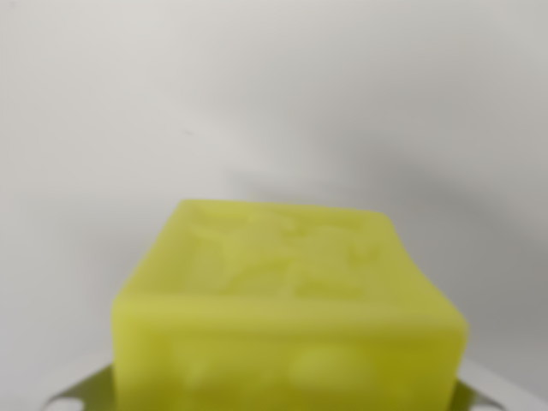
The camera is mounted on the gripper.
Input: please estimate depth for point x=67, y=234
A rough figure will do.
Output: 164 mm.
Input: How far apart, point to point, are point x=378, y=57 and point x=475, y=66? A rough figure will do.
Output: 33 mm.
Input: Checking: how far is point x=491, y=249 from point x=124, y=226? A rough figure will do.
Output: 140 mm.
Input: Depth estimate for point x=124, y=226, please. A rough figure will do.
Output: 164 mm.
